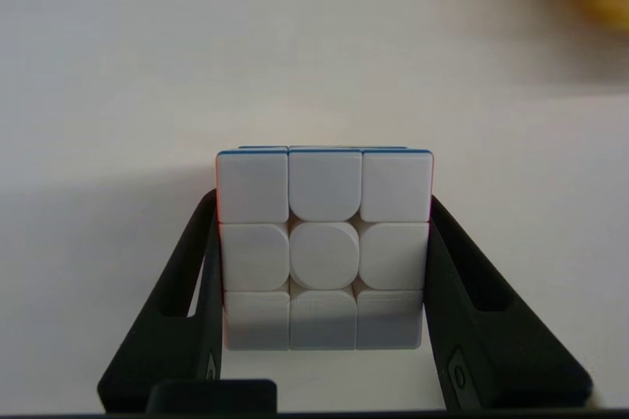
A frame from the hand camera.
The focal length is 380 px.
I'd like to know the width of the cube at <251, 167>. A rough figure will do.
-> 2 cm
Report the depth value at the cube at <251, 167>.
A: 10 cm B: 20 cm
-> A
